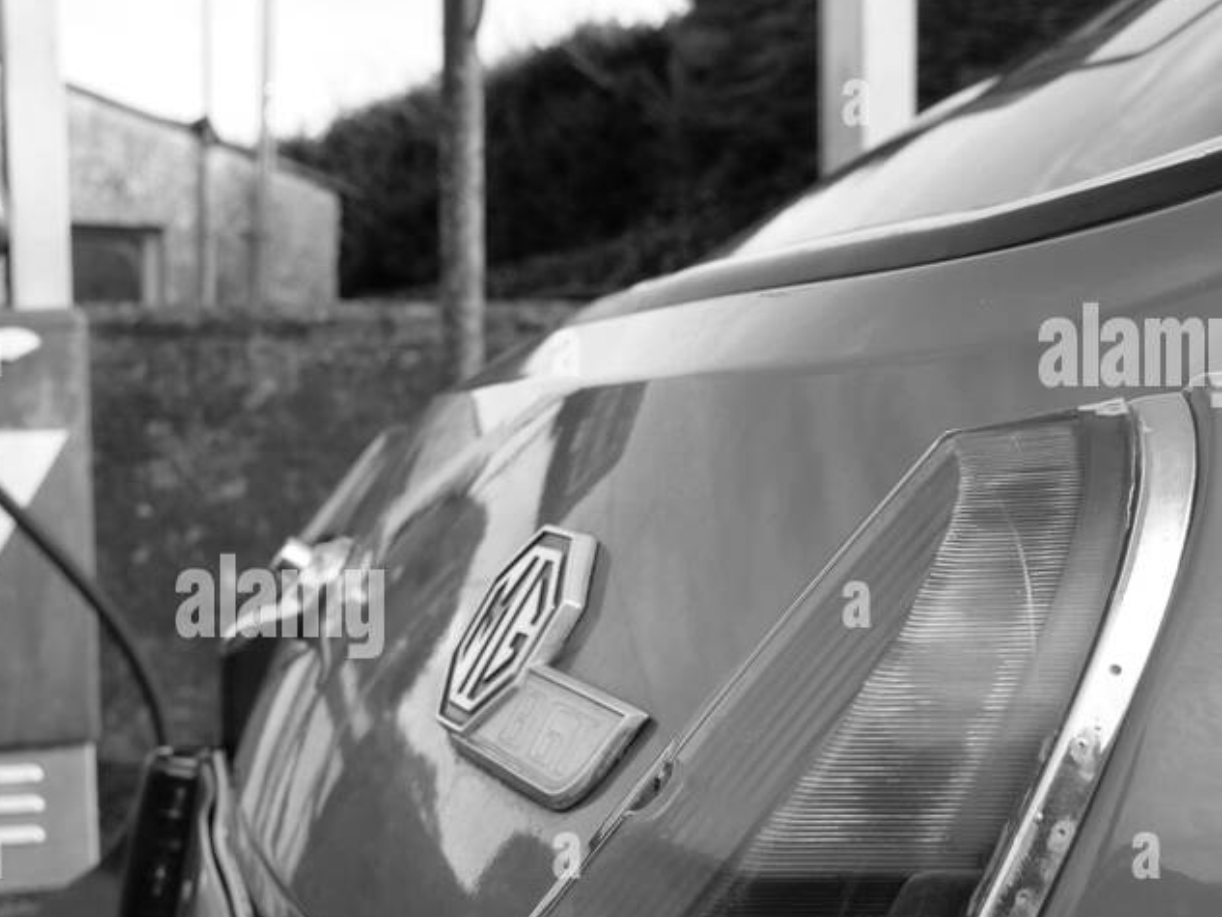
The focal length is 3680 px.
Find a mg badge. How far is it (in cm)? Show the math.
Pixel: (527, 688)
Edges: (535, 533), (551, 807)
Span in pixels = sqrt((551 - 535)^2 + (807 - 533)^2) = 274 px
True span: about 5.4 cm
Distance from the camera = focal length * true span / span in pixels = 3680 * 5.4 / 274 = 72.5 cm
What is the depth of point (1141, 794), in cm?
58.9
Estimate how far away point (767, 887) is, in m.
0.609
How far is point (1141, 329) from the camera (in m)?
0.635
